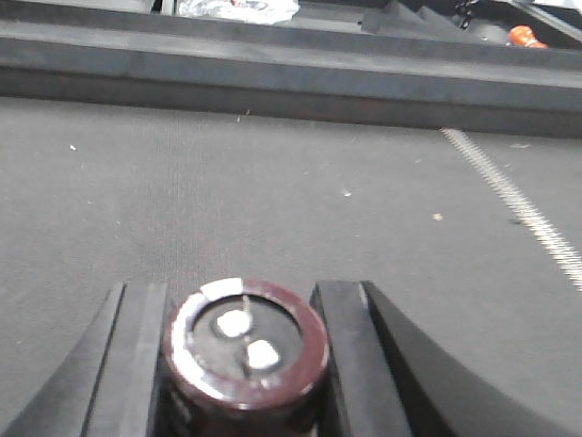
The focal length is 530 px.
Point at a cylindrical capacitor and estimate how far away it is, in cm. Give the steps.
Position in the image: (246, 346)
Opposite edges: (167, 364), (326, 364)
Apparent size = 326 - 167 = 159 px
Physical size ≈ 2.7 cm
Distance from the camera = focal length × physical size / apparent size = 530 × 2.7 / 159 = 9.0 cm
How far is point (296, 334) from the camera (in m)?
0.10
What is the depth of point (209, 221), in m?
0.53
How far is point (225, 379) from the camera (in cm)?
8.7
